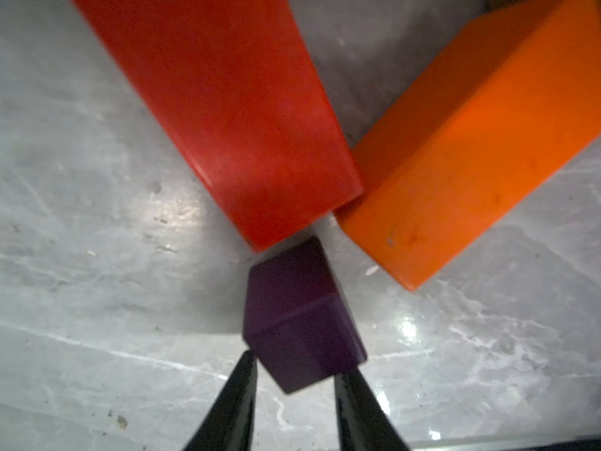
- the camera and the orange brick located at (482, 149) more than 12 cm apart? Yes or no?
= No.
- How far away does the point at (329, 230) sit from the point where this was shot? (Unit: cm)
= 9.3
- How far does the point at (454, 168) lie from the point of view of this shot? (Unit: cm)
= 6.0
